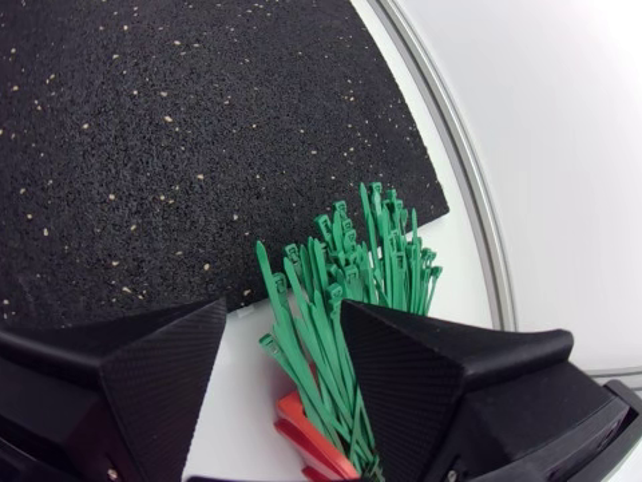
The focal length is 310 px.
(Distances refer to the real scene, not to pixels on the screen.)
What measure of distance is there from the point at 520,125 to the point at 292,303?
1.418ft

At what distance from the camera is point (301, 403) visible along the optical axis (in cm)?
18.2

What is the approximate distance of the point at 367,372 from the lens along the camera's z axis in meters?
0.10

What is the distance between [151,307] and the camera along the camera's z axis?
7.49 inches

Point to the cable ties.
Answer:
(332, 289)

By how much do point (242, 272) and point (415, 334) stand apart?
18.3 centimetres

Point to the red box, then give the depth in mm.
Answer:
(306, 429), 164 mm

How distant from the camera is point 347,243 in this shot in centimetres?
18.5

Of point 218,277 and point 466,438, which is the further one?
point 218,277

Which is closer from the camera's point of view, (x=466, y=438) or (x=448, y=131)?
(x=466, y=438)

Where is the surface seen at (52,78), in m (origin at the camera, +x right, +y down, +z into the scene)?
(-0.225, -0.138, 0.154)

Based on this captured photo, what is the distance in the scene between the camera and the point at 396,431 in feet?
0.25

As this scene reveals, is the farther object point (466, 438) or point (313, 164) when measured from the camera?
point (313, 164)

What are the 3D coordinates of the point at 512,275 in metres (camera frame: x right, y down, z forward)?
(0.343, 0.064, 0.462)

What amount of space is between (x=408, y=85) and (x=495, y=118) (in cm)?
15.6

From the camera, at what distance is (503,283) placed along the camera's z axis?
445mm

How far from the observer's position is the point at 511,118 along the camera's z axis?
1.272 ft

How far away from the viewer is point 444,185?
436 mm

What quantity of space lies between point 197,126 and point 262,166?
68mm
